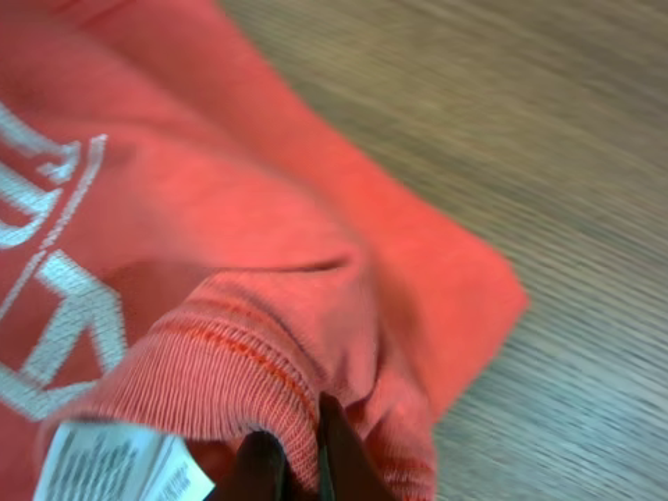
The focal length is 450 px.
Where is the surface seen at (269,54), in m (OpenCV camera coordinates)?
(-0.023, -0.068, 0.155)

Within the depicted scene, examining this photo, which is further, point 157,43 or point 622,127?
point 622,127

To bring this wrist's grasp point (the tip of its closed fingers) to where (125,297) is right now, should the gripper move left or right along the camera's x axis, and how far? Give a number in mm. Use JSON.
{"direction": "left", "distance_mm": 57}

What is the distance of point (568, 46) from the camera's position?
16.8 centimetres

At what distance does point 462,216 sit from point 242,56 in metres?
0.093

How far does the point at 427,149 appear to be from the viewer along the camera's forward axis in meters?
0.160

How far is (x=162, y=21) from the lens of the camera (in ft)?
0.486

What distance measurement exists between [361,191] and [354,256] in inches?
1.05

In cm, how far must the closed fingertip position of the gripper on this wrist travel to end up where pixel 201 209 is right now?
6.9

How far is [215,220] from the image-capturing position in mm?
132

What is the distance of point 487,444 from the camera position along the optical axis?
0.156 m

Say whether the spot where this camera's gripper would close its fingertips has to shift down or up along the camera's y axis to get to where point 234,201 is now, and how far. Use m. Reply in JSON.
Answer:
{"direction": "up", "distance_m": 0.049}

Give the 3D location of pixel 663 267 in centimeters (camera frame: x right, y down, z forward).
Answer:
(11.8, 0.6, 16.7)

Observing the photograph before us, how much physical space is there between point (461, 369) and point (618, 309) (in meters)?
0.064

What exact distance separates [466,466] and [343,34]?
0.510ft

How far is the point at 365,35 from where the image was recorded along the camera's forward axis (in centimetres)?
16.0

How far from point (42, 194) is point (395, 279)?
111mm

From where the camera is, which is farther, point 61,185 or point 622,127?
point 622,127

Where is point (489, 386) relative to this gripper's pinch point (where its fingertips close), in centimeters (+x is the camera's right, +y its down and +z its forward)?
(5.8, 1.2, 6.2)

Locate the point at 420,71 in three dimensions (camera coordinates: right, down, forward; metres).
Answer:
(0.031, -0.063, 0.161)

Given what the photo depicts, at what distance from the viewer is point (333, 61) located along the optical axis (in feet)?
0.518

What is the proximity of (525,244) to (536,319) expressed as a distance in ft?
0.087

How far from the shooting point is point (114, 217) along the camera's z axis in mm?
133

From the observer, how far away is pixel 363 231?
0.146 metres
